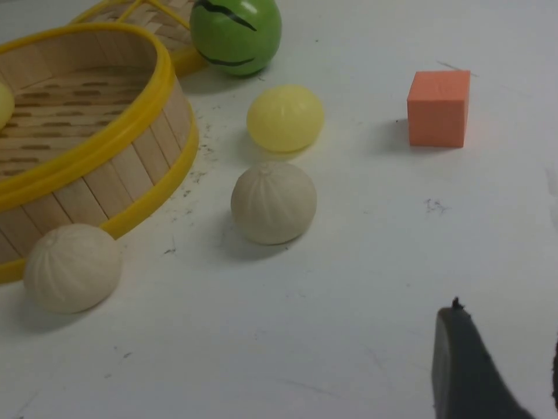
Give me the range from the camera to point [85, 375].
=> 27.4 centimeters
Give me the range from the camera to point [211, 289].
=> 29.9 centimeters
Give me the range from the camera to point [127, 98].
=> 43.9 centimeters
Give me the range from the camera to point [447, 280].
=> 26.5 centimeters
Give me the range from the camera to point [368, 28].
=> 49.8 centimeters
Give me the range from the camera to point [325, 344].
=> 25.4 centimeters
